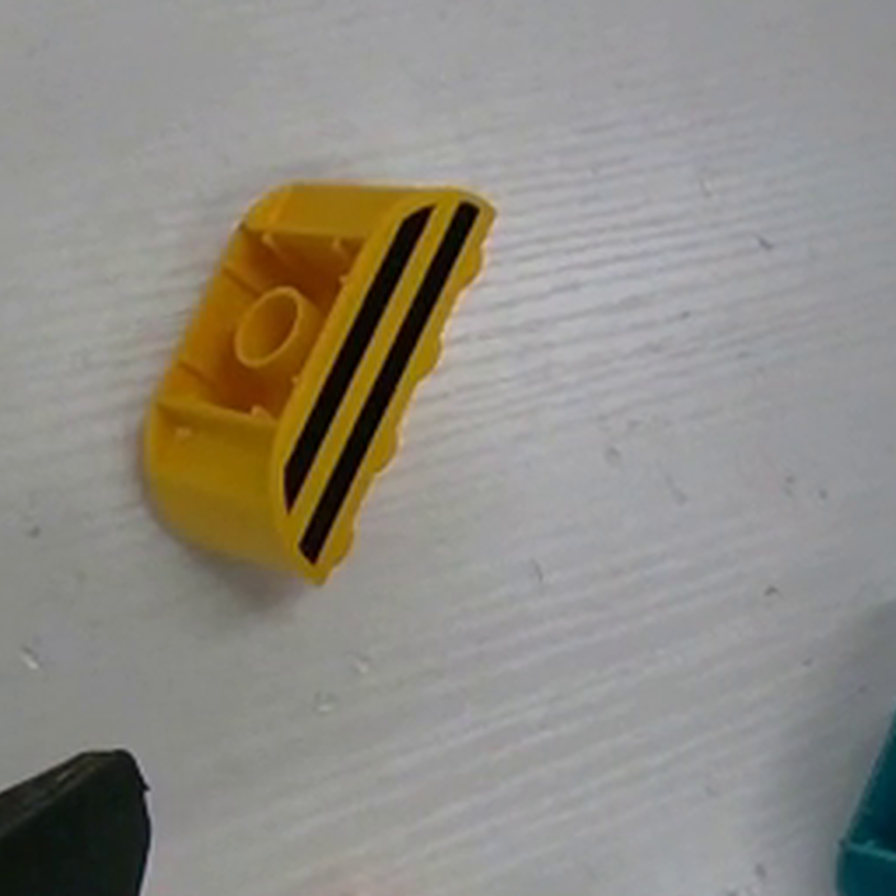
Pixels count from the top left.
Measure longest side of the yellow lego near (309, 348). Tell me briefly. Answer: Roughly 59 mm.
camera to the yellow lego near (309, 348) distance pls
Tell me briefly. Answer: Roughly 195 mm from the viewpoint.
